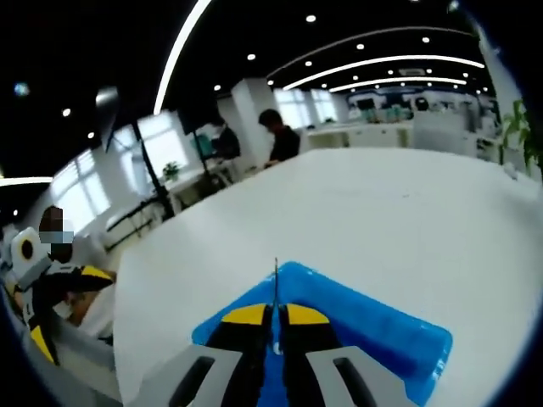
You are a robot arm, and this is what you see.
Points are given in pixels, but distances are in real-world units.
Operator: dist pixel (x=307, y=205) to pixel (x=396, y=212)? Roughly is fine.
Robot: I'd say 20 cm.
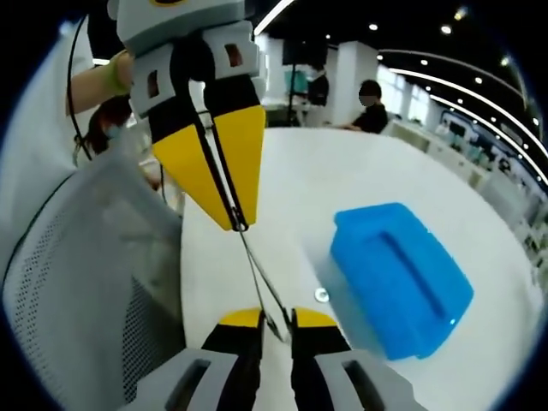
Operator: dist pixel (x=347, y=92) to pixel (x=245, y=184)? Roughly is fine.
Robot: I'd say 402 cm.
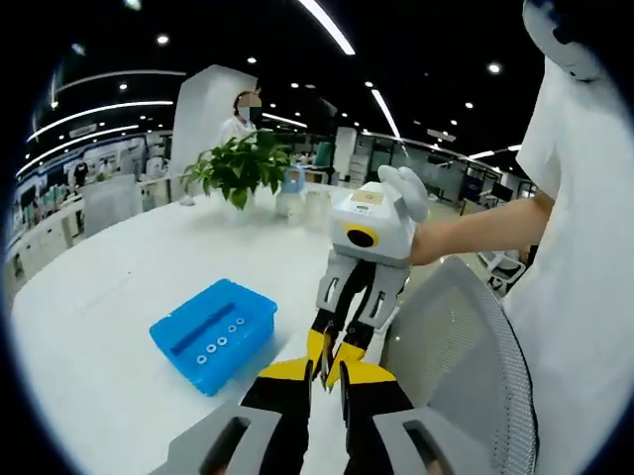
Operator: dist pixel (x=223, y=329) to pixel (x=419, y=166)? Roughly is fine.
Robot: I'd say 585 cm.
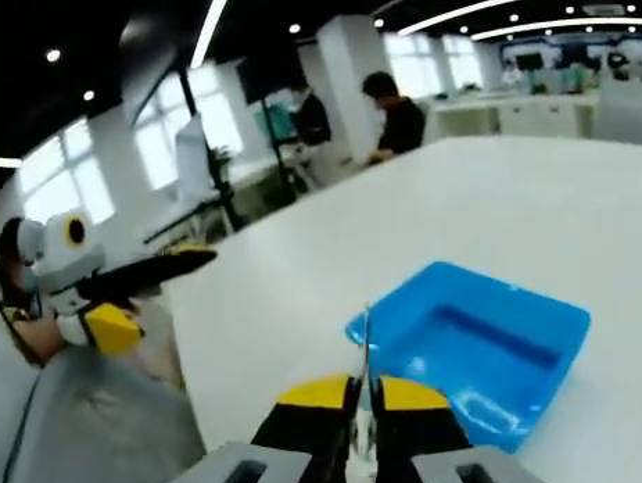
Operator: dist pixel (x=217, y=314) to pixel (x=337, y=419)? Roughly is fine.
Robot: I'd say 41 cm.
